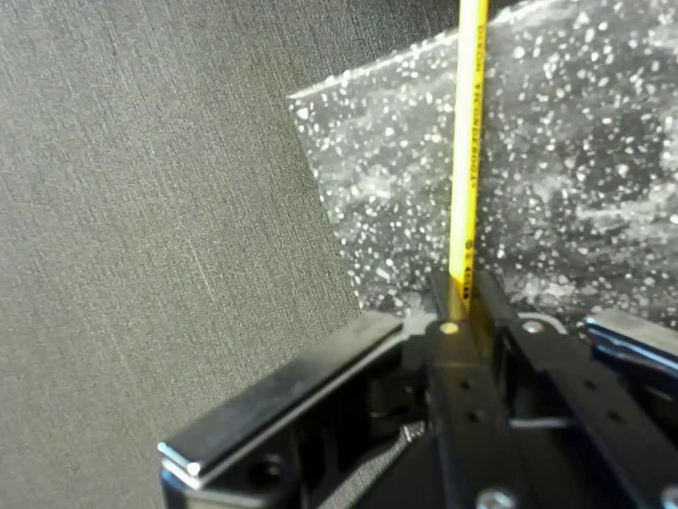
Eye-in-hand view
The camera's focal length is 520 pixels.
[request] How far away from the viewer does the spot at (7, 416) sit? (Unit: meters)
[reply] 1.47
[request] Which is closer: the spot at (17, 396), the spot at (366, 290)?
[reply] spot at (366, 290)
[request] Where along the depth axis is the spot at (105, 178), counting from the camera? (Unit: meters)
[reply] 1.21
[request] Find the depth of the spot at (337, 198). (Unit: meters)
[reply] 0.17
